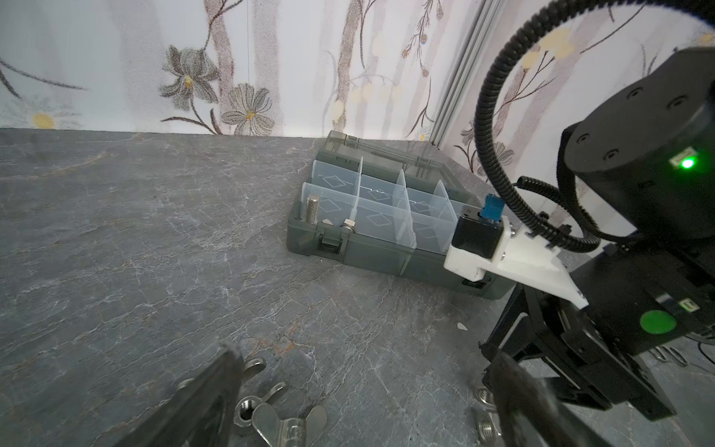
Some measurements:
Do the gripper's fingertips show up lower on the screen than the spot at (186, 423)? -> no
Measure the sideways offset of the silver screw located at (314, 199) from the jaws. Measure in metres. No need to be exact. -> 0.06 metres left
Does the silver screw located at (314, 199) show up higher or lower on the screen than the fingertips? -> higher
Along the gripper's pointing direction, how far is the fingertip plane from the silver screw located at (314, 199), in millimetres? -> 218 millimetres
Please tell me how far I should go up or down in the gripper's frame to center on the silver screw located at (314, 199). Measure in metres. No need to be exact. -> 0.03 metres down
